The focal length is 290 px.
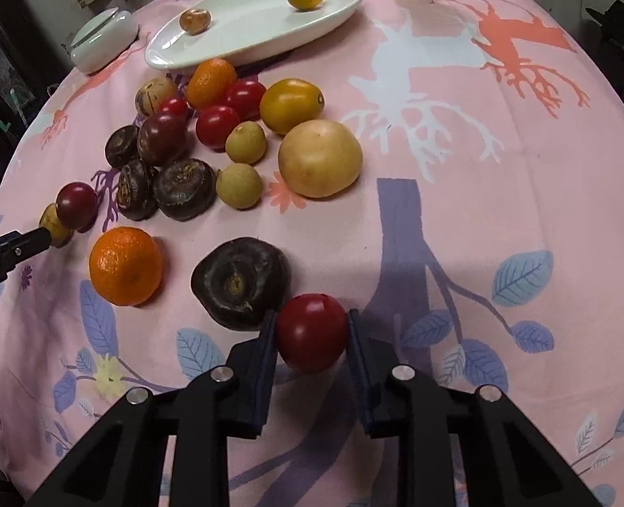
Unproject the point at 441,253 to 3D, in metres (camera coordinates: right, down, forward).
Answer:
(0.067, 0.000, 0.140)

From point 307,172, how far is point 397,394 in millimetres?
110

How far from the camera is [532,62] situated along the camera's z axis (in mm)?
162

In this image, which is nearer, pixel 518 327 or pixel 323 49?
pixel 518 327

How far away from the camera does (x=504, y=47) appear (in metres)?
0.17

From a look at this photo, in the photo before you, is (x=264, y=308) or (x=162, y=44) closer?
(x=264, y=308)

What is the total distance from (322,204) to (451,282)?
0.266 feet

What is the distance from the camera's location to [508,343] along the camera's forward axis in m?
0.12

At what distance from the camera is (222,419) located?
0.06 meters

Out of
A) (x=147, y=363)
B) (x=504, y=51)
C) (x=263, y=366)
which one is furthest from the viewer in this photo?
(x=504, y=51)

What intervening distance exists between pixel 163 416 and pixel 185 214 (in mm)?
129

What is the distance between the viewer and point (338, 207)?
159 mm

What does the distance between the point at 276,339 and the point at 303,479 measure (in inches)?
3.10

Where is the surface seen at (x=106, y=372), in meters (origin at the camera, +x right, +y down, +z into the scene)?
(-0.136, 0.080, 0.147)

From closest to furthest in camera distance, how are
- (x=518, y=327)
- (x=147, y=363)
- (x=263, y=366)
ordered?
(x=263, y=366) < (x=518, y=327) < (x=147, y=363)

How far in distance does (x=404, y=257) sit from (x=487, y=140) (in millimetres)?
100

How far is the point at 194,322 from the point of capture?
15.0 centimetres

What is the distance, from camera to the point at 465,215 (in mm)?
144

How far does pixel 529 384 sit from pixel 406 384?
0.323 ft

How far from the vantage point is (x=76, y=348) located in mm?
157

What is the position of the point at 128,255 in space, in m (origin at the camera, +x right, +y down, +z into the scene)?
(-0.097, 0.001, 0.133)

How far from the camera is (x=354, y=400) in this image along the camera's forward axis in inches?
4.86

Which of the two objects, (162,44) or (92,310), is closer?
(92,310)
